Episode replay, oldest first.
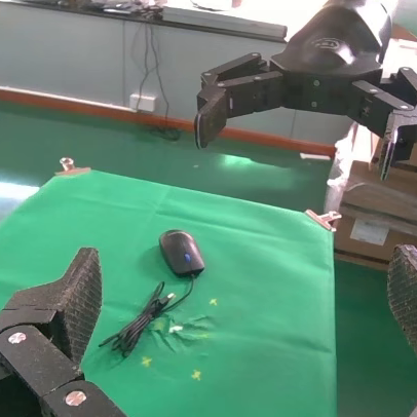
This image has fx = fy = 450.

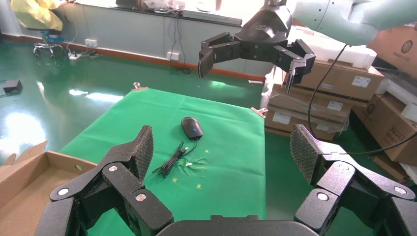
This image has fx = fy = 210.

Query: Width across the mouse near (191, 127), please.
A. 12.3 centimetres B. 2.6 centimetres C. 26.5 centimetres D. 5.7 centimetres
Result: D.
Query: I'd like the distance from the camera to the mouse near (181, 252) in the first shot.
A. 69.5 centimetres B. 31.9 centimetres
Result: A.
